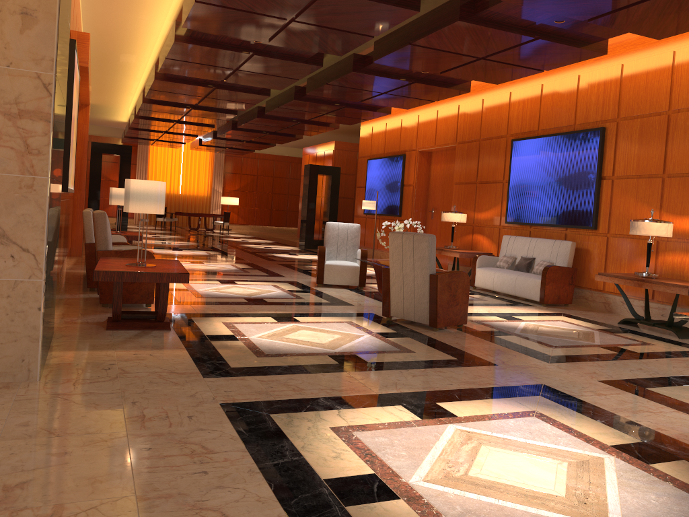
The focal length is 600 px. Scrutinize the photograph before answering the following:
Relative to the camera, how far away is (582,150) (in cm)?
876

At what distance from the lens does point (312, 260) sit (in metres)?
13.5

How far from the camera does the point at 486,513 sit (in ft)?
7.46

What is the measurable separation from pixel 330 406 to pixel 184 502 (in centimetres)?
132

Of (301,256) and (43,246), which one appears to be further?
(301,256)

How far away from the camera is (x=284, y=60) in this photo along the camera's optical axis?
344 inches

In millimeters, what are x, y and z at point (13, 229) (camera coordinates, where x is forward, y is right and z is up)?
(3404, -1892, 31)

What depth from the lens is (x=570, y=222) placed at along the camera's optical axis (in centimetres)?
889

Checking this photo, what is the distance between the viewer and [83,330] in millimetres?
4911

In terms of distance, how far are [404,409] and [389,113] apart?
9.87 metres

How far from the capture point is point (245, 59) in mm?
8944

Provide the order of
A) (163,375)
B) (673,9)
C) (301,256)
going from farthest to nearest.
1. (301,256)
2. (673,9)
3. (163,375)

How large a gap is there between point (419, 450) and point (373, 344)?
2.29 meters

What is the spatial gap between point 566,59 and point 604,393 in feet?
16.4

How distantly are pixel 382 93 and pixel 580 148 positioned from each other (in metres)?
3.60

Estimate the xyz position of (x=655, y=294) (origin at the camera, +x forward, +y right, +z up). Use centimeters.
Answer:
(760, 396, -76)

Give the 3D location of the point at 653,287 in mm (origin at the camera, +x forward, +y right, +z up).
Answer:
(6585, 3415, -587)

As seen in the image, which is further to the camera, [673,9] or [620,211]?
[620,211]

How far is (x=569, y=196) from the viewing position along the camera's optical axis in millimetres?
8945

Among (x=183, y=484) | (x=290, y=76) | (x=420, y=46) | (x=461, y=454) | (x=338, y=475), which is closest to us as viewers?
(x=183, y=484)

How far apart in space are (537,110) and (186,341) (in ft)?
23.9

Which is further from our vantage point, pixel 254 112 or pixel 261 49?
pixel 254 112

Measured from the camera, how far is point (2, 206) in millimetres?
3376
